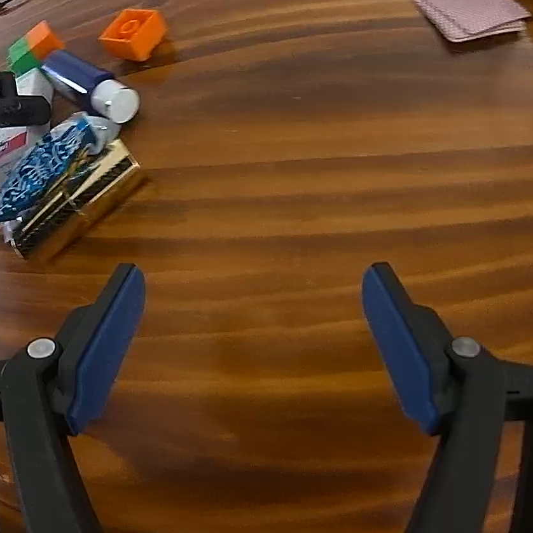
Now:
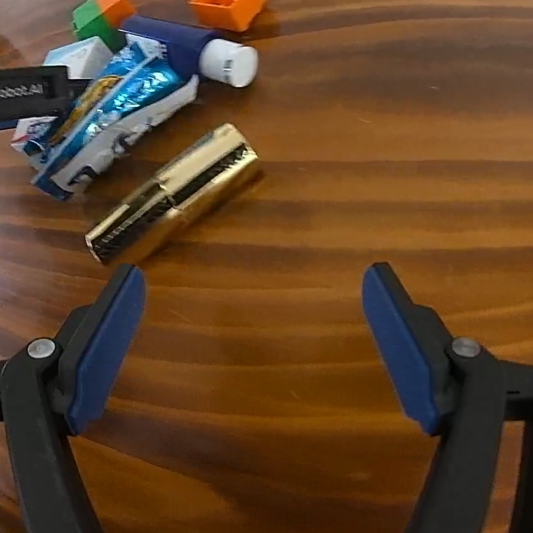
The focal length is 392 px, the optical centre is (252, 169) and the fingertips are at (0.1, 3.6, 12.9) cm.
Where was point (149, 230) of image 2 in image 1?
[58, 229]
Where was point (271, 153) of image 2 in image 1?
[155, 163]
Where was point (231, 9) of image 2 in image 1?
[131, 42]
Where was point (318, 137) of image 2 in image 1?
[192, 147]
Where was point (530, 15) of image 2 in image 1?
[409, 24]
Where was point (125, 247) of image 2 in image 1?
[40, 244]
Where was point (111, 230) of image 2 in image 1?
[29, 231]
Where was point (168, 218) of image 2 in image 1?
[72, 218]
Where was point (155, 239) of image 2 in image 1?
[63, 237]
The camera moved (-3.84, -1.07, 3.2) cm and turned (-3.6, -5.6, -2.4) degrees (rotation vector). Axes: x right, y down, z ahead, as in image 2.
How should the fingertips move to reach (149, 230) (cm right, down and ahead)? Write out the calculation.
In image 1: (58, 229)
Lens distortion: too large to triangulate
Depth ≈ 15.5 cm
Right of the camera ≈ -4.2 cm
Down from the camera ≈ 2.5 cm
Offset = (right, down, depth) − fingertips = (-4.2, 2.5, 15.5) − (0.1, 3.6, 12.9) = (-4.3, -1.1, 2.6) cm
Between the fingers? no
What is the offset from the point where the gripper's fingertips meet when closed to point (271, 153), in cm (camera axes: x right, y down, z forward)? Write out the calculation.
In image 1: (155, 163)
Lens distortion: small
With the camera's turn undone = (155, 163) rotated by (3.6, 5.6, 2.4) degrees = (195, 135)
Parallax in x = 195 − 271 = -76 px
Pixels from centre = 195 − 252 = -57 px
Depth = (focal length × move right − pixels from centre × move ahead) ÷ parallax = (392 × (-3.84) − (-57) × 3.2) ÷ (-76) = (-1505.28 − (-182.4)) ÷ (-76) = -1322.88 ÷ (-76) = 17.4 cm
Right of the camera = (x − centre x) × depth ÷ focal length = (271 − 252) × 17.4 ÷ 392 = 0.8 cm
Down from the camera = (y − centre y) × depth ÷ focal length = (153 − 169) × 17.4 ÷ 392 = -0.7 cm
Offset = (right, down, depth) − fingertips = (0.8, -0.7, 17.4) − (0.1, 3.6, 12.9) = (0.7, -4.3, 4.5) cm
Between the fingers? no
